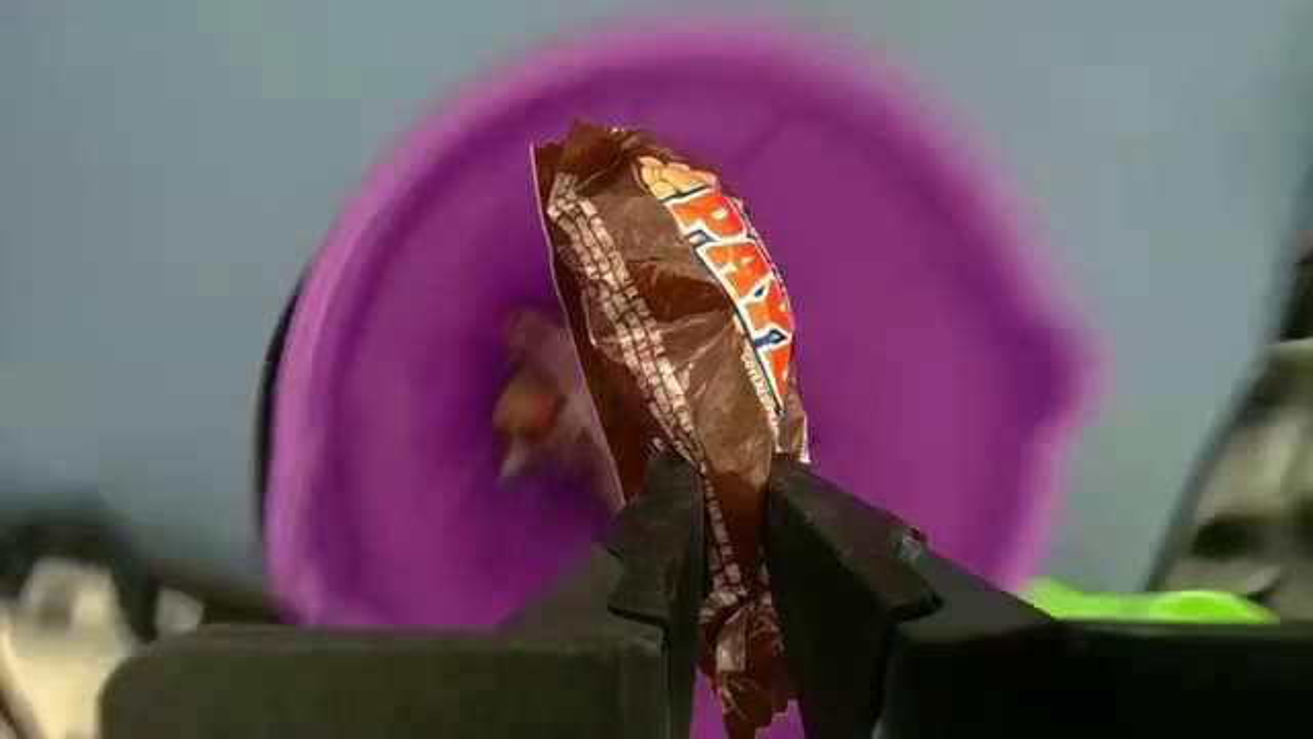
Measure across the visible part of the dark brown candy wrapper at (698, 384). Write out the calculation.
Real size ≈ 9.4 cm
Endpoints: (624, 131), (791, 696)
Size in pixels = √((791 - 624)² + (696 - 131)²) = 589 px
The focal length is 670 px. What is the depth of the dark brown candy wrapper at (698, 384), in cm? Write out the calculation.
Depth = focal length × real size / size in pixels = 670 × 9.4 / 589 = 10.7 cm
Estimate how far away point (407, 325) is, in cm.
24.0
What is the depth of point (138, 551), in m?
0.22
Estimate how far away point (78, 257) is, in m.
0.21
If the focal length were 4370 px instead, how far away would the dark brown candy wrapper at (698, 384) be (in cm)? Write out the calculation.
Depth = focal length × real size / size in pixels = 4370 × 9.4 / 589 = 69.7 cm
